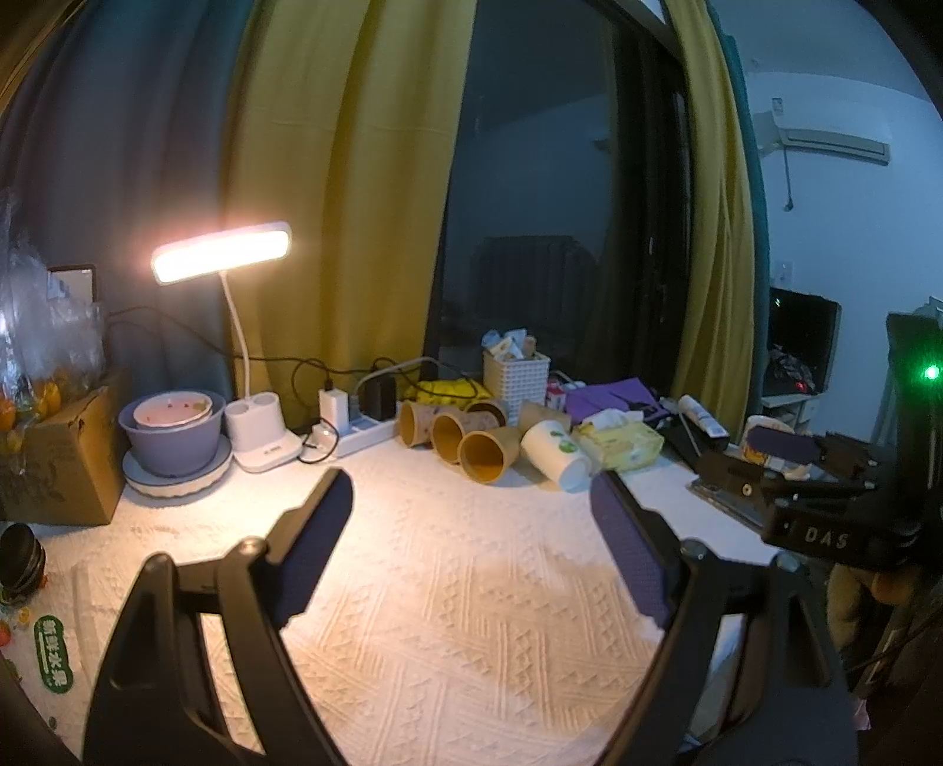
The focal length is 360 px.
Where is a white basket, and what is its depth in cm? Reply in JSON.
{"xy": [518, 381], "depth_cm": 63.0}
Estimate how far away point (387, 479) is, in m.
0.447
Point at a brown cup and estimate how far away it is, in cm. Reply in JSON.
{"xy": [449, 426], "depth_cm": 52.0}
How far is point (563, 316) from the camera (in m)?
1.114
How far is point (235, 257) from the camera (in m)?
0.295
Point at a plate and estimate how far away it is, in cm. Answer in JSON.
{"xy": [198, 477], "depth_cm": 33.8}
